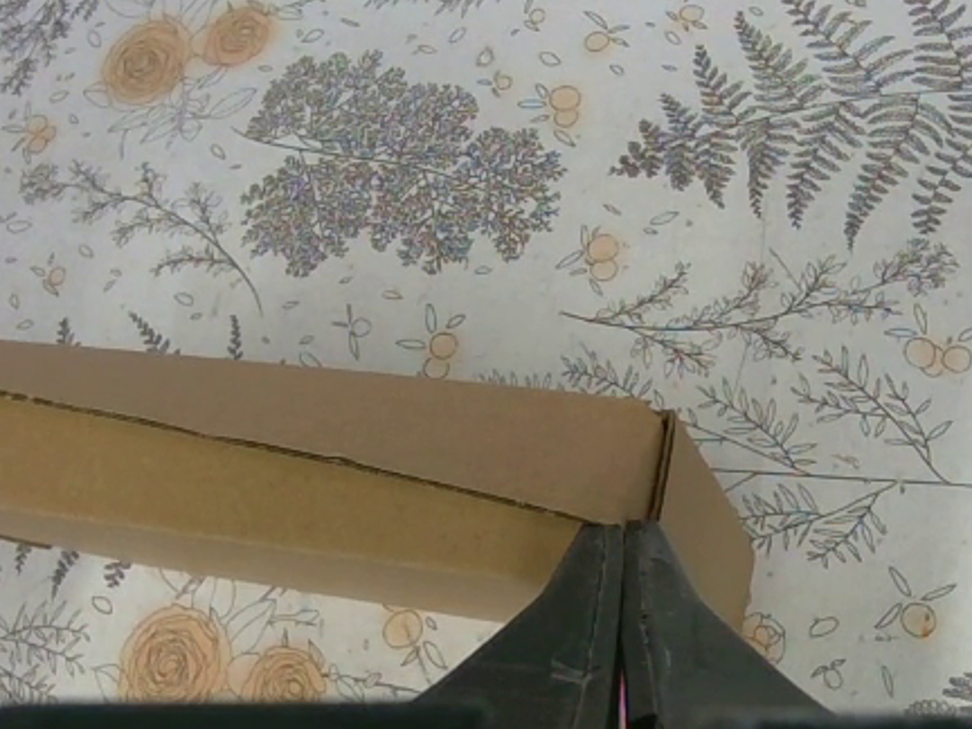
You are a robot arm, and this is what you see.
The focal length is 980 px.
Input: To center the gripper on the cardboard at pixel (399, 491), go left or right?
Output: left
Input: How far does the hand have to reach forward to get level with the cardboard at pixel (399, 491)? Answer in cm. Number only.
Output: 1.2
